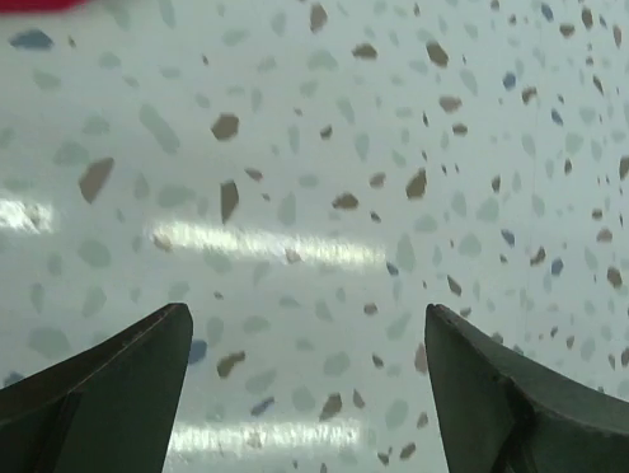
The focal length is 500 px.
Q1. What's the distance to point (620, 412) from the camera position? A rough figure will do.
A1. Around 0.07 metres.

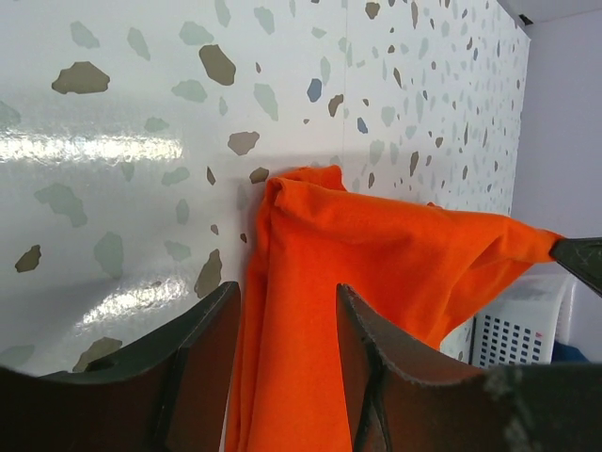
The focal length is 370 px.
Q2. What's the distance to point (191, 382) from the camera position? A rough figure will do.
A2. Around 0.08 metres.

